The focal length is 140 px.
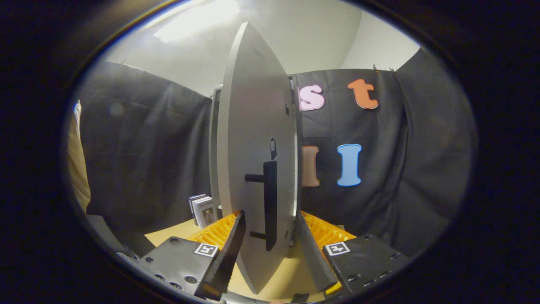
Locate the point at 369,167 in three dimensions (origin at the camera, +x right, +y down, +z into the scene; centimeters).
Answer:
(59.0, 6.9, 69.6)

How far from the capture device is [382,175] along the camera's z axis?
65.2 cm

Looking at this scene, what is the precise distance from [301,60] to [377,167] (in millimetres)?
1861

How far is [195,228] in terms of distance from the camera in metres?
0.713

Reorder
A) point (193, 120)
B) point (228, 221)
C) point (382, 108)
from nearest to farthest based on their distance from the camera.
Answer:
point (228, 221), point (382, 108), point (193, 120)

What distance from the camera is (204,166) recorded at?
111.4 cm

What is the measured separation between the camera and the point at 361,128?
708mm

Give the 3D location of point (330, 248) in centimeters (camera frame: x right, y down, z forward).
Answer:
(3.6, 6.6, 6.4)

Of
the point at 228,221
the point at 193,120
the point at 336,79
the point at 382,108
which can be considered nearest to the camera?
the point at 228,221

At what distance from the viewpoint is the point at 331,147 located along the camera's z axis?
815mm

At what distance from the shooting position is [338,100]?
761mm

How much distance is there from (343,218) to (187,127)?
4.656 feet

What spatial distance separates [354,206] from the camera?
75.0 cm

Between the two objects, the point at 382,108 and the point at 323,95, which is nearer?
the point at 382,108

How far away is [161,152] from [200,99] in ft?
2.160

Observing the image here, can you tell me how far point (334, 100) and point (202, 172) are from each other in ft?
3.981

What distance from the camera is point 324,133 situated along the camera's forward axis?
832 mm

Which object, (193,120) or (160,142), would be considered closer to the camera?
(160,142)

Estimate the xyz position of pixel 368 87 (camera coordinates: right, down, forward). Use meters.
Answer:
(0.633, -0.530, 0.634)

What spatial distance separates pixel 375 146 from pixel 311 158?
43.1 cm

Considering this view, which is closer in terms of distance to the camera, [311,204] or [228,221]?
[228,221]

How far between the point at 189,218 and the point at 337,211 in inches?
44.97

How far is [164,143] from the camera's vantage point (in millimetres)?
755
